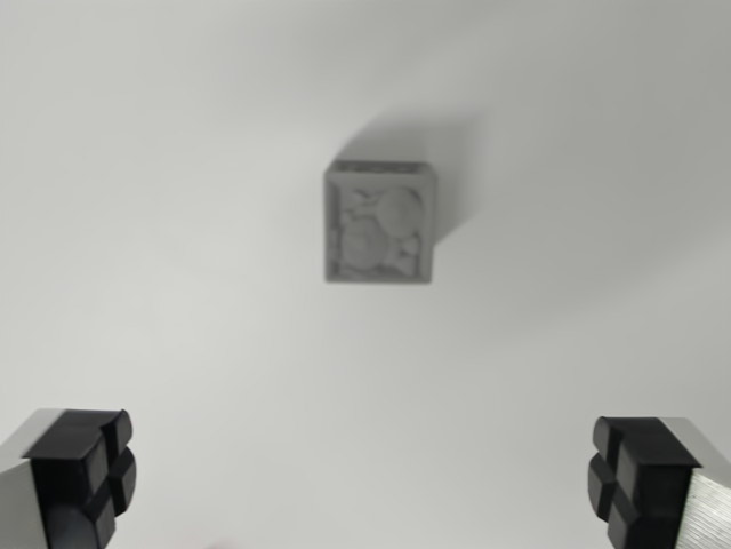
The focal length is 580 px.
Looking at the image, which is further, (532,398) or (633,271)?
(532,398)

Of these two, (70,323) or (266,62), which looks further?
(70,323)

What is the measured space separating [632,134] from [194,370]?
291 millimetres

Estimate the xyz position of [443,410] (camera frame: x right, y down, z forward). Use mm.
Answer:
(44, 85, 369)

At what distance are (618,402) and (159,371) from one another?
0.289 metres

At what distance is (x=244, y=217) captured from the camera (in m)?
0.334

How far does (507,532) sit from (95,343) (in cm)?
29.7

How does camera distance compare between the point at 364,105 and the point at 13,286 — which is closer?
the point at 364,105

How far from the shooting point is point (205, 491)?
39.0 centimetres

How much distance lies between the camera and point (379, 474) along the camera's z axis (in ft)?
1.261

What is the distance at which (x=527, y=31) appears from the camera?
303mm

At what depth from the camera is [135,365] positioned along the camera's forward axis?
363mm

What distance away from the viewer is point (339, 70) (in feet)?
1.016

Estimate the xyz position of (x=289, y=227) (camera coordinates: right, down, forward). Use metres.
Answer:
(-0.049, -0.029, 0.335)

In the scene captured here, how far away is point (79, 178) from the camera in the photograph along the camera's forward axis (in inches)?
12.94

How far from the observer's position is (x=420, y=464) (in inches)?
15.03

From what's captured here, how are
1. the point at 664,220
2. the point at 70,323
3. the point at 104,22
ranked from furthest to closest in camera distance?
1. the point at 70,323
2. the point at 664,220
3. the point at 104,22

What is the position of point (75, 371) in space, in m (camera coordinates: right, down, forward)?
(-0.187, 0.059, 0.364)

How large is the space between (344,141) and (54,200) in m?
0.169

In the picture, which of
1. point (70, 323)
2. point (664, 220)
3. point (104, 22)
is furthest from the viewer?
point (70, 323)

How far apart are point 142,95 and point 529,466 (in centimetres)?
32.4

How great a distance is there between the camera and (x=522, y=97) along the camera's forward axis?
0.313 m

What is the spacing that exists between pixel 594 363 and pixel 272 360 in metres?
0.199
